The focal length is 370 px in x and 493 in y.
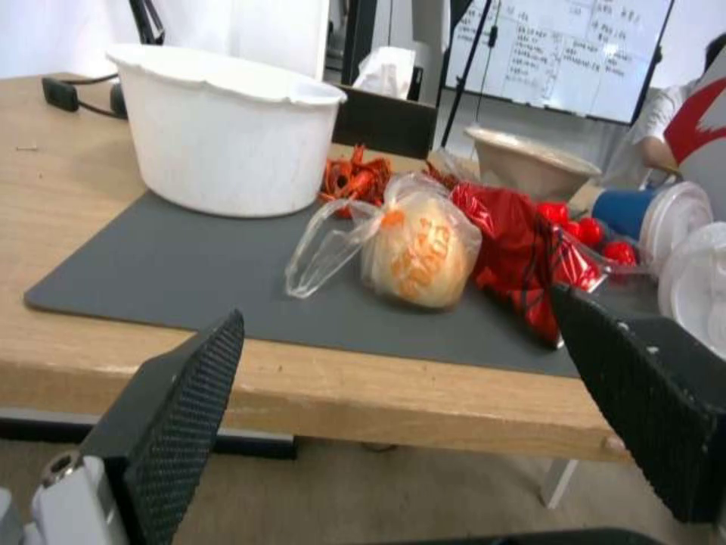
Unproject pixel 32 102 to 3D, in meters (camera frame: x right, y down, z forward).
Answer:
(-0.459, -0.184, 0.504)

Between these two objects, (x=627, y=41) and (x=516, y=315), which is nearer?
(x=516, y=315)

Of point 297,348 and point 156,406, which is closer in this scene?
point 156,406

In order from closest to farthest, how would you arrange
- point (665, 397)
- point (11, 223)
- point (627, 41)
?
point (665, 397)
point (11, 223)
point (627, 41)

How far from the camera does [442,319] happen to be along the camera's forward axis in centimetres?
26.4

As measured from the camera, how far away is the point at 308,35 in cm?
66.5

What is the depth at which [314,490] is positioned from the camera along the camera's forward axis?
100.1 cm

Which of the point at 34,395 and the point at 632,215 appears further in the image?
the point at 632,215

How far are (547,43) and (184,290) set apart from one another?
2776mm

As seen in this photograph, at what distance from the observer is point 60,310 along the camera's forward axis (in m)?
0.200

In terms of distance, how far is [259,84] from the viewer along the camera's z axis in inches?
18.17

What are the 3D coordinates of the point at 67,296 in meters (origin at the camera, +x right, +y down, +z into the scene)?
(-0.170, 0.008, 0.210)

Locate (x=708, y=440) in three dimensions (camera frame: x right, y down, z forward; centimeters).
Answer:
(6.1, 2.1, 6.5)

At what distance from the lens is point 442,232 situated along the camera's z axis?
0.826 ft

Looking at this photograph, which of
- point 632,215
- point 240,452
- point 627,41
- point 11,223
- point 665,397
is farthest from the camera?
point 627,41

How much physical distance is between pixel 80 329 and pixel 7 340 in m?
0.029

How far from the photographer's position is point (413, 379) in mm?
212

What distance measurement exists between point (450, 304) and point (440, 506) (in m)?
0.904

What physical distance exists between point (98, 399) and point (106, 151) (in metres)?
0.318

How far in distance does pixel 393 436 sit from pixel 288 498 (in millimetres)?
881

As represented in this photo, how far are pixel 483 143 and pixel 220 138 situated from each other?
380mm

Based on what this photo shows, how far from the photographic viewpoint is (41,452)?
0.940m

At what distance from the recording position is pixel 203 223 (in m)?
0.313
